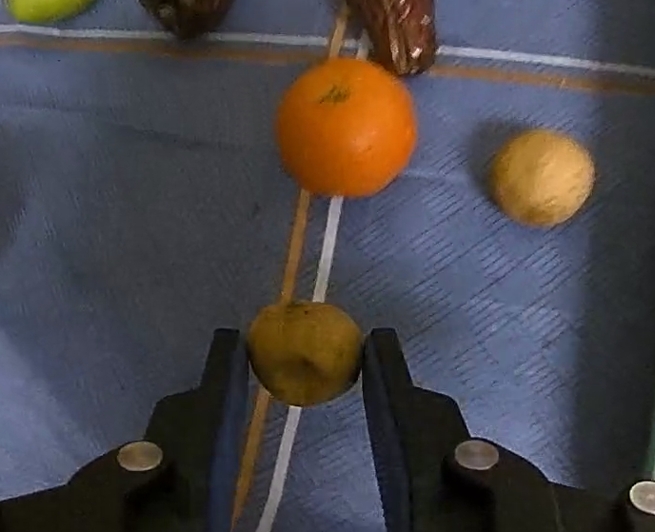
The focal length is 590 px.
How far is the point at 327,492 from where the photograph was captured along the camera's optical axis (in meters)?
0.149

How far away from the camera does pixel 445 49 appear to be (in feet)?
0.572

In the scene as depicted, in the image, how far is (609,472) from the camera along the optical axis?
132 mm

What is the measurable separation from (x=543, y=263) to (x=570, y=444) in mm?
49

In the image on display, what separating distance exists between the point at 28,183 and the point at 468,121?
0.530ft

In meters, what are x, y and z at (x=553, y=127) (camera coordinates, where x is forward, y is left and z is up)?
(0.159, -0.067, 0.039)

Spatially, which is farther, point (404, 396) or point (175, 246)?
point (175, 246)

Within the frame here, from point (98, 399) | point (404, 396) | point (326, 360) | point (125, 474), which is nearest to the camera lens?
point (125, 474)

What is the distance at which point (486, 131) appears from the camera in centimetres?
16.4

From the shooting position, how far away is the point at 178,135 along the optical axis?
190 millimetres

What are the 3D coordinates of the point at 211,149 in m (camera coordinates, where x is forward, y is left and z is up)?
(0.185, 0.038, 0.038)

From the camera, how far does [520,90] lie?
0.539 ft

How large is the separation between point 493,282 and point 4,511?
12.7 centimetres

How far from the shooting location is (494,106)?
0.543 ft

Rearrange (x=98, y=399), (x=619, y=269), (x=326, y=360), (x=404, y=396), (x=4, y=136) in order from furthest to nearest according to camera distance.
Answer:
(x=4, y=136) → (x=98, y=399) → (x=619, y=269) → (x=326, y=360) → (x=404, y=396)

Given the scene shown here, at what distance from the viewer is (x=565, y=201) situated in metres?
0.137

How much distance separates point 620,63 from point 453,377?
0.356 feet

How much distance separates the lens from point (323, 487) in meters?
0.149

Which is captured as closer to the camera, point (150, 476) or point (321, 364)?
point (150, 476)

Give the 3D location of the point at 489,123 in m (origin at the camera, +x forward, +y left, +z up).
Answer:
(0.165, -0.048, 0.041)

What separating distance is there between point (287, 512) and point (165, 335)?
64 millimetres

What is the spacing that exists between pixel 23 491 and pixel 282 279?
4.55 inches

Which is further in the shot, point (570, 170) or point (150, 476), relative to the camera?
point (570, 170)
